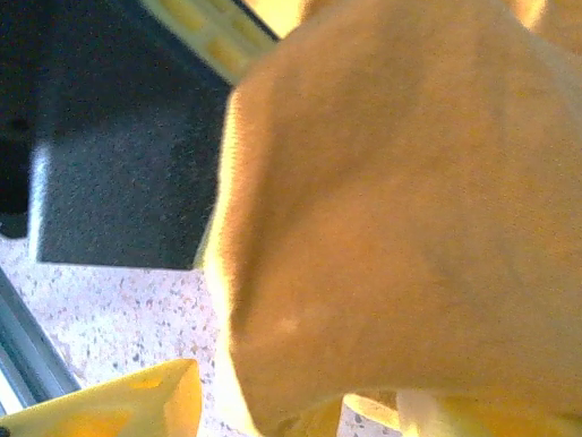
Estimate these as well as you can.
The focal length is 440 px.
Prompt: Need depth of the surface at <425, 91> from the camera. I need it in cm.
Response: 7 centimeters

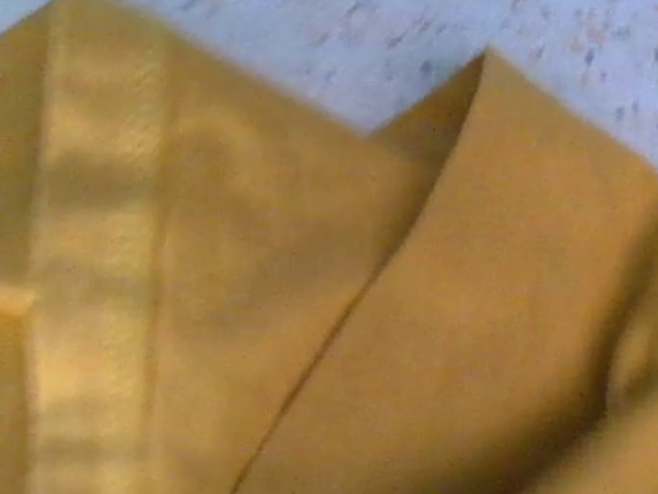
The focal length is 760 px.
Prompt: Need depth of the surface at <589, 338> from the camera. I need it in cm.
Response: 16 centimeters

